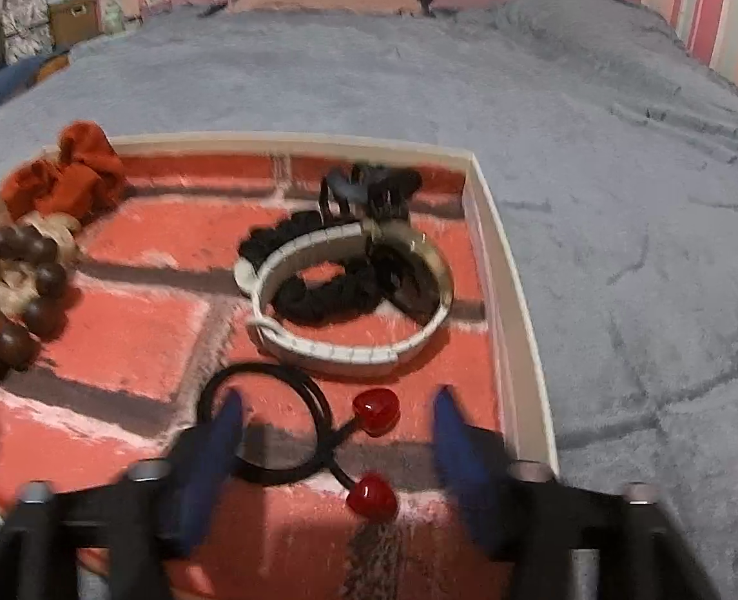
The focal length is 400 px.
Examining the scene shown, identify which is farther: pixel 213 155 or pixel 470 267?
pixel 213 155

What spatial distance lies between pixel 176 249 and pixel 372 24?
0.885 m

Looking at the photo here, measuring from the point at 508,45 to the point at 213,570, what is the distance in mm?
1074

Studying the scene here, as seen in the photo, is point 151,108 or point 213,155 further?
point 151,108

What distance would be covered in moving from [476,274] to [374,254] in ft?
0.205

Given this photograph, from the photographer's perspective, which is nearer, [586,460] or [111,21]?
[586,460]

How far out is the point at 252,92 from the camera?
383 mm

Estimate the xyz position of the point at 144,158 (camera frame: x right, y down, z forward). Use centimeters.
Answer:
(-15.6, -10.0, 23.6)

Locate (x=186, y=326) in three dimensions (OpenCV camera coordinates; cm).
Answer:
(-7.9, 1.2, 16.1)

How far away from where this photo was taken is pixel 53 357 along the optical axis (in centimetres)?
13.9

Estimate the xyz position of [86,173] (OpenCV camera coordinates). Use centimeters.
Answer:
(-17.2, -7.9, 19.2)

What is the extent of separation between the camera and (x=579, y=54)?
0.682 metres

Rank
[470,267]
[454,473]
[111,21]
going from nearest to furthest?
[454,473], [470,267], [111,21]

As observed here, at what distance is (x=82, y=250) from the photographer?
190 millimetres

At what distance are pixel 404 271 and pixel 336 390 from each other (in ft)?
0.171

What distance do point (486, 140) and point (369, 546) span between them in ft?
1.079

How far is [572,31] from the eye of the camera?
2.507ft

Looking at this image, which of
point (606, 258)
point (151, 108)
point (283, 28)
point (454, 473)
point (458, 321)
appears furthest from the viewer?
point (283, 28)

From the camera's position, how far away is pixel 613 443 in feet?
0.452

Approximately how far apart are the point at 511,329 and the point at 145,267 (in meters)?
0.177

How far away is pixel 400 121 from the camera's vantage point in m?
0.337

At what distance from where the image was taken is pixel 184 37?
0.680m

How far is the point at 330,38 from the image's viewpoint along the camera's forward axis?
629 mm
